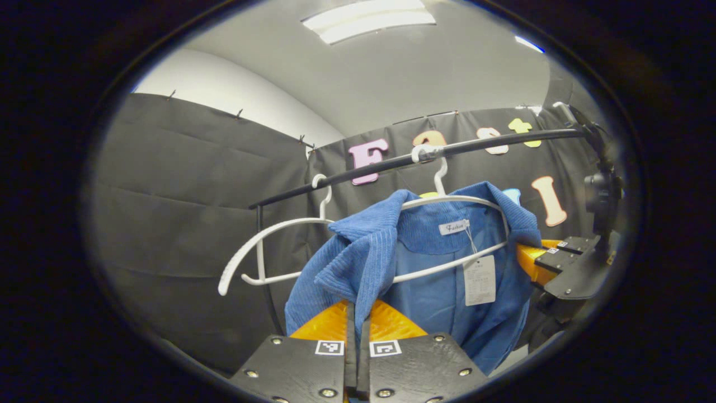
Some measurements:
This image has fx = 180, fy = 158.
- Depth reading at point (258, 187)? In inches, please. Roughly is fine.
- 38 in
- Depth reading at point (498, 266)? In inches, please. Roughly is fine.
- 8 in
- Depth reading at point (215, 202)? In inches, please. Roughly is fine.
- 28 in
- Depth reading at point (321, 83)? In inches, please. Roughly is fine.
- 72 in
